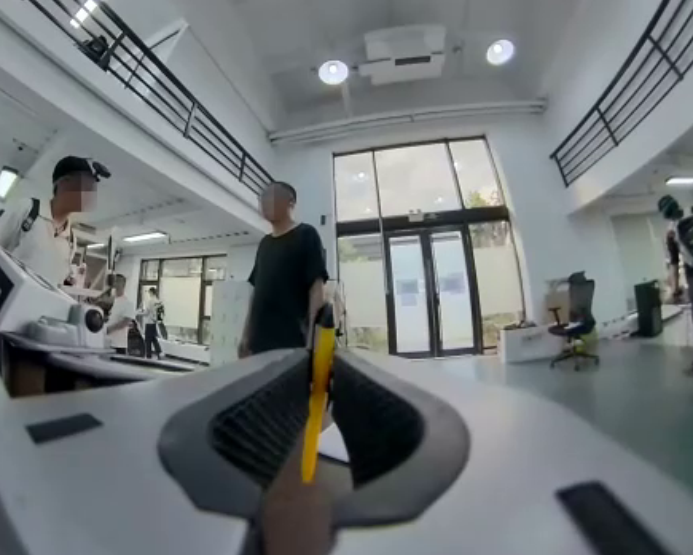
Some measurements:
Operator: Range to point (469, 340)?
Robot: 390.8 centimetres
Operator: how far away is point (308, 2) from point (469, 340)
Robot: 603.9 centimetres
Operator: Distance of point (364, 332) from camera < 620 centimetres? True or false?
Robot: true
